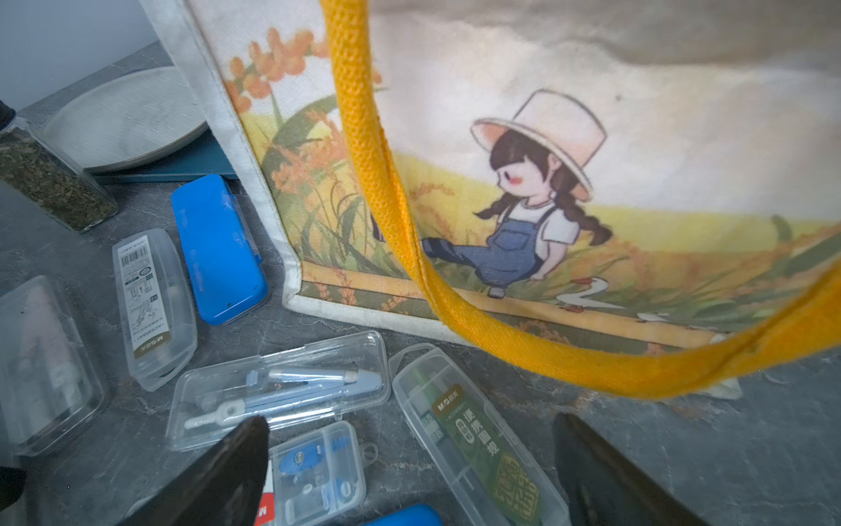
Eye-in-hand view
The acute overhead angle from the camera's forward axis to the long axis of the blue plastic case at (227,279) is 33 deg.
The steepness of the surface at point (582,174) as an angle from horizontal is 79 deg.
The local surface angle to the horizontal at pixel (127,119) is 3 deg.
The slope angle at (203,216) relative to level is 2 deg.
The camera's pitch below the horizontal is 57 deg.
